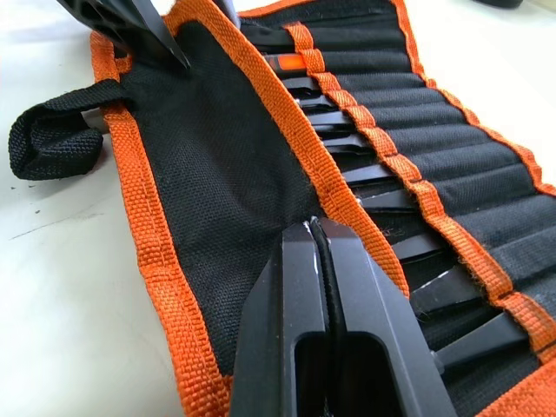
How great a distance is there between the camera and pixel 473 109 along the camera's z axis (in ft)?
0.568

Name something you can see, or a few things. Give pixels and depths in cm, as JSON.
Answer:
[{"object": "strap", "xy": [52, 139], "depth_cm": 11.1}, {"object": "tweezers", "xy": [382, 169], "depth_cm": 13.2}]

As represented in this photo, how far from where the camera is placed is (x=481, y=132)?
0.160 metres

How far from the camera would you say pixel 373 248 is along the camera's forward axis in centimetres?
10.2

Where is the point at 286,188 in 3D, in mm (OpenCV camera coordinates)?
(3, -6, 115)

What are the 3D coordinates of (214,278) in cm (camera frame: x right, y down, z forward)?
(-1.8, 2.0, 9.5)

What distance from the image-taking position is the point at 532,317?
96mm

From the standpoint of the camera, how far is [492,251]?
0.362 ft

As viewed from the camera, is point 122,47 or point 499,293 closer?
point 499,293

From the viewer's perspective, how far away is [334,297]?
6.3 cm

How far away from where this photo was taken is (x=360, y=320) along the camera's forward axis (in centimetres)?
5.9

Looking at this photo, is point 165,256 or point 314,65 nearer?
point 165,256

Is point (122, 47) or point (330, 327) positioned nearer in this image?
point (330, 327)

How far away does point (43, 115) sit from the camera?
11.0cm

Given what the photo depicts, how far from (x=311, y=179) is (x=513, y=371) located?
0.077 metres

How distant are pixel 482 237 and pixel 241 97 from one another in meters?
0.101

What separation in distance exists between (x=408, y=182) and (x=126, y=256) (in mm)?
99
